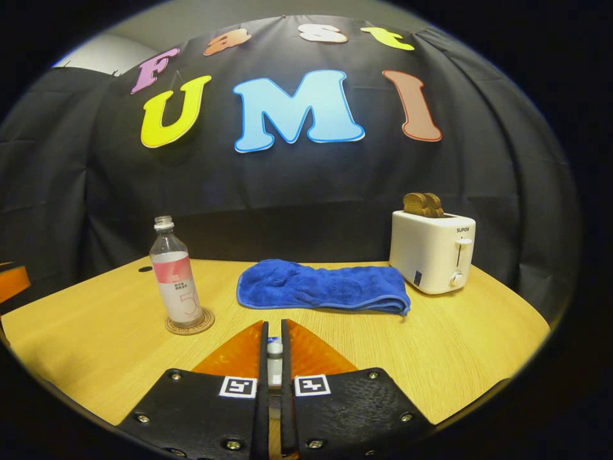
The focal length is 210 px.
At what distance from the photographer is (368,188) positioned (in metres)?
0.510

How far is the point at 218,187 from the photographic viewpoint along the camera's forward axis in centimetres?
53.6

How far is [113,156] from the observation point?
51.3 cm

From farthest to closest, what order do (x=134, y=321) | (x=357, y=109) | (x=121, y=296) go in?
1. (x=357, y=109)
2. (x=121, y=296)
3. (x=134, y=321)

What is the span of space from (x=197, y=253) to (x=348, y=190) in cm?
51.5

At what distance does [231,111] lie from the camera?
49.1cm

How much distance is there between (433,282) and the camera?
0.315 metres

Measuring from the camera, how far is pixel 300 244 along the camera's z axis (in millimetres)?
556

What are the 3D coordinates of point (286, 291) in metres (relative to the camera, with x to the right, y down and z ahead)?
(-0.036, 0.133, 0.374)

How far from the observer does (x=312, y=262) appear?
1.860 feet

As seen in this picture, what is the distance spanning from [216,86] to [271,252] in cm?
66.6

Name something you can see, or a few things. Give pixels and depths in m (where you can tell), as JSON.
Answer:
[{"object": "folded blue towel", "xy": [322, 287], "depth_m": 0.364}, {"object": "round coaster", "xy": [189, 324], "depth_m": 0.243}, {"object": "teapot lid", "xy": [275, 364], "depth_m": 0.086}, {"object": "white toaster", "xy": [433, 251], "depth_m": 0.315}, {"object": "water bottle", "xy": [175, 281]}]

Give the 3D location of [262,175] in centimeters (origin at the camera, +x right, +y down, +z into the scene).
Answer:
(-11.4, -16.8, 52.2)

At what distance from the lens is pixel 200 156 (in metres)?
0.519

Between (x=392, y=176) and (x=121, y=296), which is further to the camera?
(x=392, y=176)

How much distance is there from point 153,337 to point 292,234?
17.09 inches

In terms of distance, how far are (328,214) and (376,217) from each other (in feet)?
0.429
